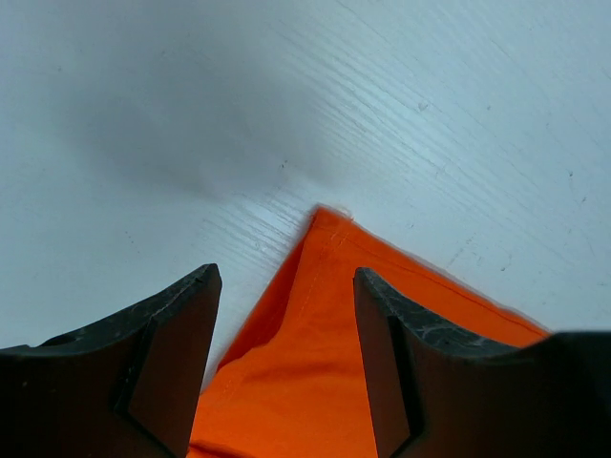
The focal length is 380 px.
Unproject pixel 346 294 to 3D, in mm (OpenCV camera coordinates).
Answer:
(27, 35, 213)

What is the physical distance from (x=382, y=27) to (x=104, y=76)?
0.388ft

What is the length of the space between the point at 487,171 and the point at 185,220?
0.506ft

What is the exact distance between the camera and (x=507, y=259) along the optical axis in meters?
0.215

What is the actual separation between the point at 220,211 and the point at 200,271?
0.055 metres

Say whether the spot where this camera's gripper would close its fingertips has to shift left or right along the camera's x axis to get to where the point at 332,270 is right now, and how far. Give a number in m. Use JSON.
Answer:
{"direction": "right", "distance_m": 0.024}

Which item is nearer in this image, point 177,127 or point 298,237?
point 177,127

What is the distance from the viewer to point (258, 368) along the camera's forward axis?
0.231 metres

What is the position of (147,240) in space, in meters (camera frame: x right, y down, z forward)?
(-0.076, 0.004, 0.190)

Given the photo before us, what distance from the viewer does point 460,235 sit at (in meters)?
0.205

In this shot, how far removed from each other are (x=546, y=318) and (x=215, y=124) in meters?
0.233

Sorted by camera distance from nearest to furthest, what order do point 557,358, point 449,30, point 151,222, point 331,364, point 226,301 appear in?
point 557,358 < point 449,30 < point 151,222 < point 226,301 < point 331,364

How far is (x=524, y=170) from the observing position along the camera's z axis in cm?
19.1

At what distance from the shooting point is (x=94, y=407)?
0.063 m

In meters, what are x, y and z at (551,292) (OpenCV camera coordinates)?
(0.156, 0.037, 0.229)

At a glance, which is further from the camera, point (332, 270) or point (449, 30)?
point (332, 270)

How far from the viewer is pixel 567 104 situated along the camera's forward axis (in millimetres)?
178

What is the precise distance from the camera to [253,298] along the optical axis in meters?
0.211

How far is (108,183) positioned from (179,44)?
0.071 metres

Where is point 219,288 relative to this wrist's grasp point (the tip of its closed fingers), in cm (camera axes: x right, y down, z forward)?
(-2.7, 0.6, 0.5)

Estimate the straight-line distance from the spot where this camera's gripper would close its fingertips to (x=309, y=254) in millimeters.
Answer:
52

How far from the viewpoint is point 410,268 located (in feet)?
0.684

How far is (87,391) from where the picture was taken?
0.060 m

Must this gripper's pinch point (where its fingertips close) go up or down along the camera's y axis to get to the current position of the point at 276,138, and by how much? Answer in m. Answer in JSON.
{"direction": "up", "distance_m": 0.060}

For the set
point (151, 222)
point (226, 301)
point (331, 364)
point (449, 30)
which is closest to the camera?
point (449, 30)

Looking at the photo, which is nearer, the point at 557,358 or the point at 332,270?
the point at 557,358

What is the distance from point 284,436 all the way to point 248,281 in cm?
13.2
